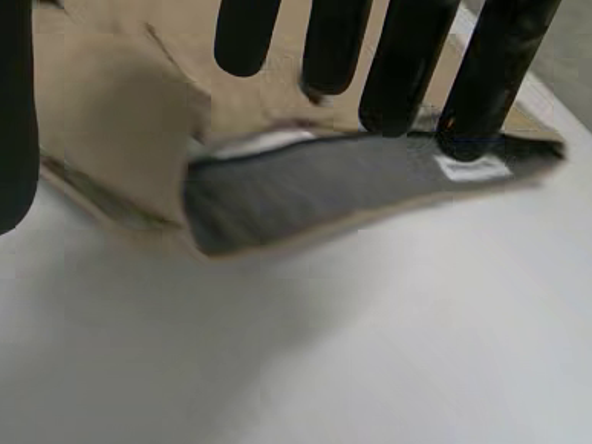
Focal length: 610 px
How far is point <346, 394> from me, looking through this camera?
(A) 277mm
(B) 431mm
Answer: A
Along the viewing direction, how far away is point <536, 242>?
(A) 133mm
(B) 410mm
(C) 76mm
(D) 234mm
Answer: B
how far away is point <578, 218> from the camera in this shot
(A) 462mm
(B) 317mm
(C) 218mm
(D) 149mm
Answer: A
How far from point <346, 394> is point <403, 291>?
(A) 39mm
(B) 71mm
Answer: B
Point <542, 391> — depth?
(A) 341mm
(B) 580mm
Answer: A
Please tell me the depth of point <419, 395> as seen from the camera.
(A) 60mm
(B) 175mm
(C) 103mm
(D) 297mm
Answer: D
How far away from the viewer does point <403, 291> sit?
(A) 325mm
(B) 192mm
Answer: A
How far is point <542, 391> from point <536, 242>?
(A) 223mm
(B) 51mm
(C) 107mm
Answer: C
